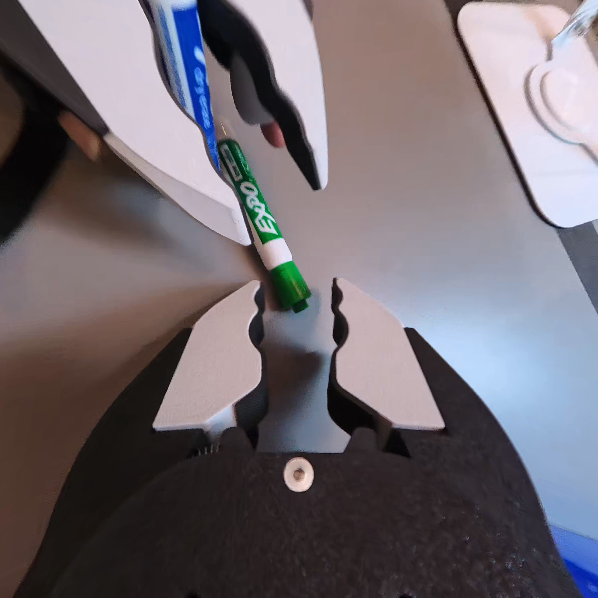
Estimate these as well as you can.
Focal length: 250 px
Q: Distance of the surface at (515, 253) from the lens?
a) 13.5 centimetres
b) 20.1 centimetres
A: b
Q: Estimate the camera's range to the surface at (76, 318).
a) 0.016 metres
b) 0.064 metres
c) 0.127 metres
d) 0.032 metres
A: c
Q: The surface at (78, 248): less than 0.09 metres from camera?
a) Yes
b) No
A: b
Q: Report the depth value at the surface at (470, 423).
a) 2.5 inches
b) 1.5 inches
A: a
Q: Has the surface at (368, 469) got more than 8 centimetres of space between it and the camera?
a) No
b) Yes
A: a
